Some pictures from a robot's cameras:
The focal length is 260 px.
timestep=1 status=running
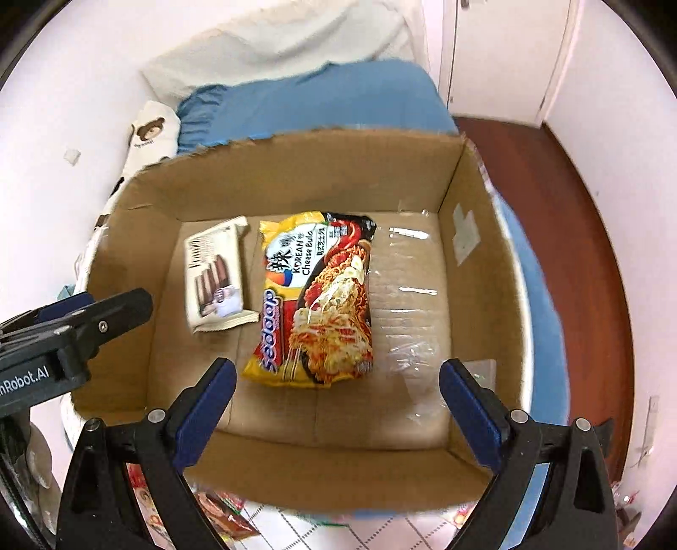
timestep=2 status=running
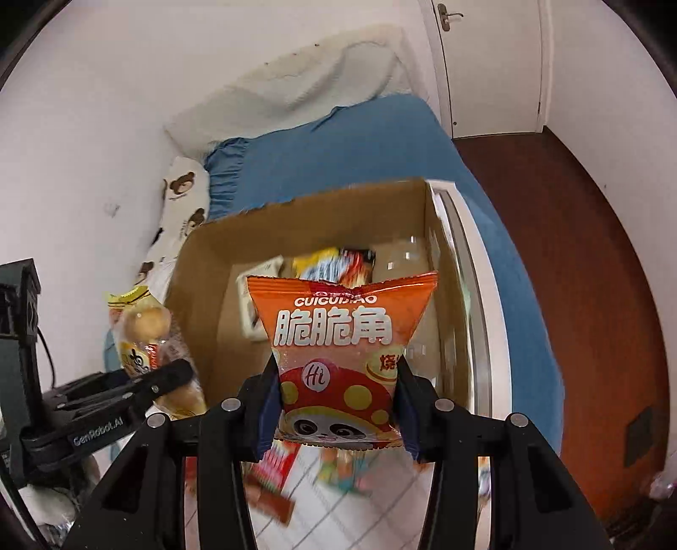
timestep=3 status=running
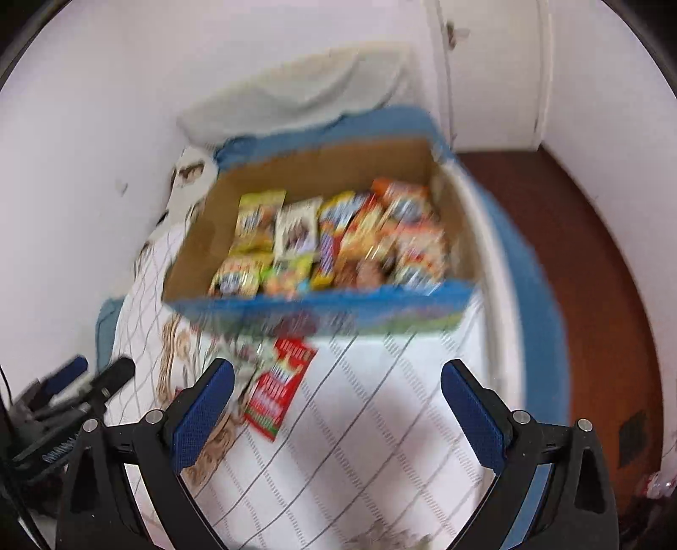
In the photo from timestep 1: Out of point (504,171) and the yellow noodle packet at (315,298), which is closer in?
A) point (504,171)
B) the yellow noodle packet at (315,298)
B
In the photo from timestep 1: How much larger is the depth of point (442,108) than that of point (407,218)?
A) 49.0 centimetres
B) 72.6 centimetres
A
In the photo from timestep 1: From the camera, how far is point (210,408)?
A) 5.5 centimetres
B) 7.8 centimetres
B
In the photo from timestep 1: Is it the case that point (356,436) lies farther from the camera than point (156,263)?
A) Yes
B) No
B
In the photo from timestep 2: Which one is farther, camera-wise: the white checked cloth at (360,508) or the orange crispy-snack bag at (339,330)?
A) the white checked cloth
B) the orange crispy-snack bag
A
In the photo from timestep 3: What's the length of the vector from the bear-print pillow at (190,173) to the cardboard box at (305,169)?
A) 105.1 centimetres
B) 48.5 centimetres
A
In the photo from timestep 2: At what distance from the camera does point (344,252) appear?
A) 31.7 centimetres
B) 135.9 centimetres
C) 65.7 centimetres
A
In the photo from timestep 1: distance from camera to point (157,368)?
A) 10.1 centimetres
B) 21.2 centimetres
B
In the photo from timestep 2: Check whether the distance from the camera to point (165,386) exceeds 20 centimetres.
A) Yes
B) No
B
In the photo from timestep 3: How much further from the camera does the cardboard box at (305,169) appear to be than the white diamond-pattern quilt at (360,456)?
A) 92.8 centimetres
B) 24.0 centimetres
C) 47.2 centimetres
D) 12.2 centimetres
D
